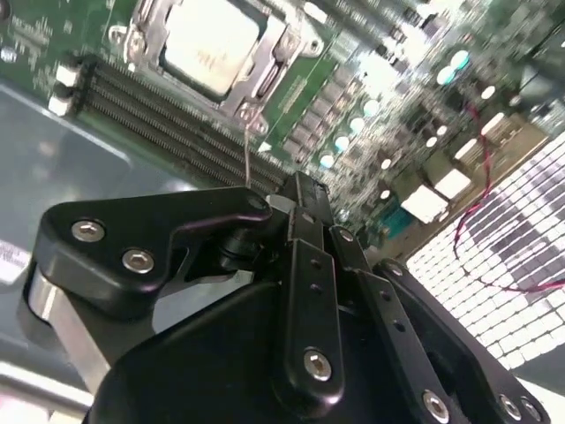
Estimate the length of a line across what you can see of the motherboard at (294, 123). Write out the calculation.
True size ≈ 26.7 cm
Endpoints: (81, 123), (535, 123)
Size in pixels = 535 - 81 = 454 px
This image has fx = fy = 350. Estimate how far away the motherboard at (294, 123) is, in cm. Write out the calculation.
Depth = focal length * true size / size in pixels = 350 * 26.7 / 454 = 20.6 cm
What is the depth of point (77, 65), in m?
0.191
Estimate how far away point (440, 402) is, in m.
0.066
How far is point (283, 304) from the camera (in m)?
0.077
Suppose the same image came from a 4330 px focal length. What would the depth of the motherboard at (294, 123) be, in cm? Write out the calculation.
Depth = focal length * true size / size in pixels = 4330 * 26.7 / 454 = 254.6 cm
